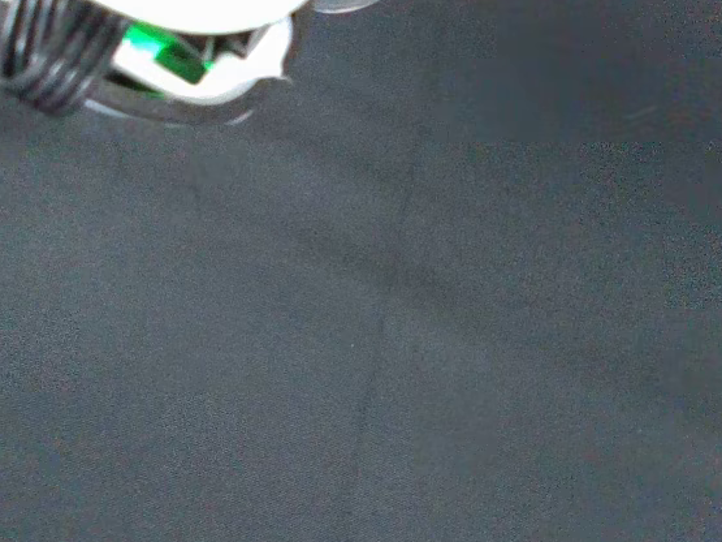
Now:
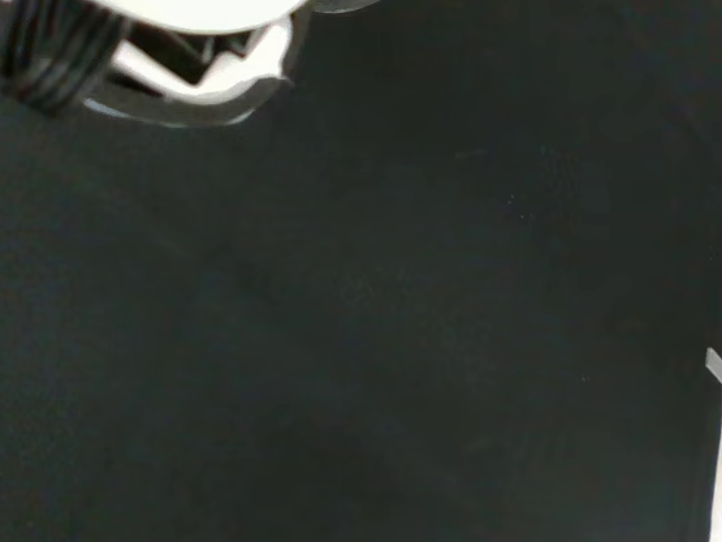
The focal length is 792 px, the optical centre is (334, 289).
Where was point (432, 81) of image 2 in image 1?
[574, 53]
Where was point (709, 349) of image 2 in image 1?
out of view
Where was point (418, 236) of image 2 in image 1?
[613, 210]
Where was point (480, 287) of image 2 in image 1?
[708, 246]
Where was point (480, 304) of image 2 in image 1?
[715, 264]
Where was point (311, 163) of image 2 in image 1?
[467, 166]
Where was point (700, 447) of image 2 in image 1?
out of view
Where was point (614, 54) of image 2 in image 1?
out of view
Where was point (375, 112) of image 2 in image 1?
[521, 99]
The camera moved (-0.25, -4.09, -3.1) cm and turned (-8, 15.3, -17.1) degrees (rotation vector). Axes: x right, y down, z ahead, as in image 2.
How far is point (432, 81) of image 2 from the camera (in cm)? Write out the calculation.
Same point in image 1: (574, 53)
Lens distortion: small
With the camera's turn undone = (574, 53) rotated by (8, -15.3, 17.1) degrees = (438, -4)
Shift in y = -4 - 81 = -85 px
Pixels from centre = -4 - 289 = -293 px
Depth = (focal length * move down - pixels from centre * move ahead) / shift = (792 * (-4.09) - (-293) * (-3.1)) / (-85) = (-3239.28 - 908.3) / (-85) = -4147.58 / (-85) = 48.8 cm
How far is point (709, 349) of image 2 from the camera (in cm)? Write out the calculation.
Same point in image 1: out of view, so can't triangulate
Estimated depth ~ 69.0 cm
